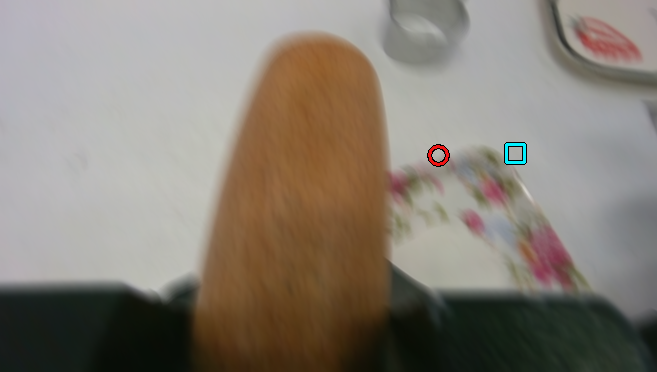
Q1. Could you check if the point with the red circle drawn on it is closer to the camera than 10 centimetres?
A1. No

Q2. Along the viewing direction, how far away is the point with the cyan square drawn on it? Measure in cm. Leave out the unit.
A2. 27.5

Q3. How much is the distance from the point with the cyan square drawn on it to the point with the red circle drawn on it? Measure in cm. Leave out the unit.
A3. 6.7

